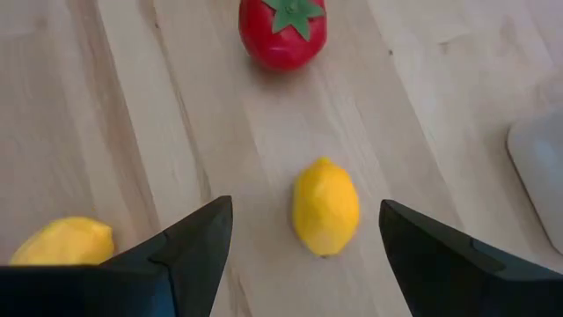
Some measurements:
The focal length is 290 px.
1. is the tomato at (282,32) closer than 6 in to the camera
No.
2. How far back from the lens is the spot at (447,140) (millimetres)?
245 mm.
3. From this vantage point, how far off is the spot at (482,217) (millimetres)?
236 mm.
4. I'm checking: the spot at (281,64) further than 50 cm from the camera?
No.
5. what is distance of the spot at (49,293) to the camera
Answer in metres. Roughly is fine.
0.03 m.
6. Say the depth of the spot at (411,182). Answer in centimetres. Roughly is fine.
24 cm.
